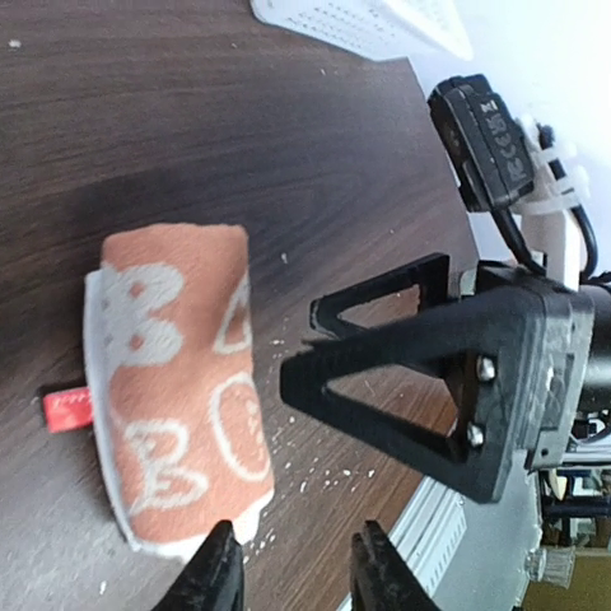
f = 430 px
Operator: Along the gripper's pointing direction, would the orange towel at [187, 442] lie beyond a 8 centimeters advance?
Options: No | Yes
Robot: No
Operator: Is the basket at [379, 31] left or right of the gripper, and by how much?
Options: 7 centimeters left | 7 centimeters right
Robot: 7 centimeters right
Operator: How far ahead of the fingertips, in the direction they point, is the red tag at [69, 410]?
Options: 7 centimeters | 4 centimeters
Robot: 7 centimeters
Operator: How much further along its pointing direction must the tool tip go to reach the level of the basket at [379, 31]?
Options: 11 centimeters | 6 centimeters | 32 centimeters | 19 centimeters
Robot: 32 centimeters
Operator: What's the horizontal offset of the red tag at [69, 410] from the tool tip in this view?
Options: 10 centimeters left | 10 centimeters right
Robot: 10 centimeters left
Operator: Which way is the orange towel at [187, 442] from the gripper, left or right?
Options: left | right
Robot: left
